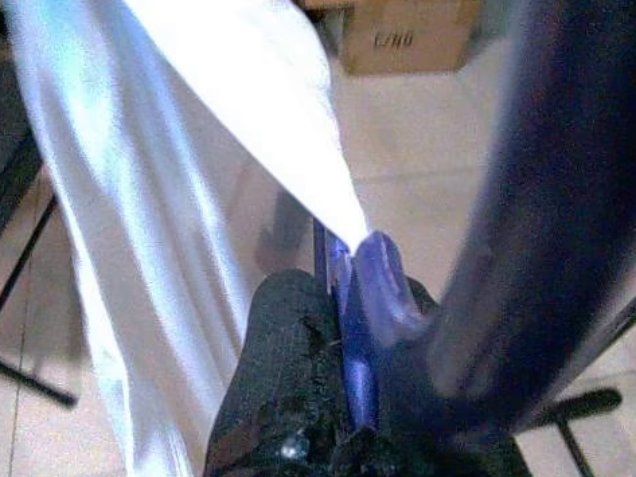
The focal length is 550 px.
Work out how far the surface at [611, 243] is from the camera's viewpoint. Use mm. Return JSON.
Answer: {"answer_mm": 61}
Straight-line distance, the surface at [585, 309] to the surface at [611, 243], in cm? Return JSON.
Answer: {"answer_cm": 0.8}
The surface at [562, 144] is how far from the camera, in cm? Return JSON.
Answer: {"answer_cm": 6.1}
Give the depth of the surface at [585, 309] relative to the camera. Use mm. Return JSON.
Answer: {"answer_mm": 62}
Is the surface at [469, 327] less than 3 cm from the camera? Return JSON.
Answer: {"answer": false}
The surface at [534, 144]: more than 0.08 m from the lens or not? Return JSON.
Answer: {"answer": false}
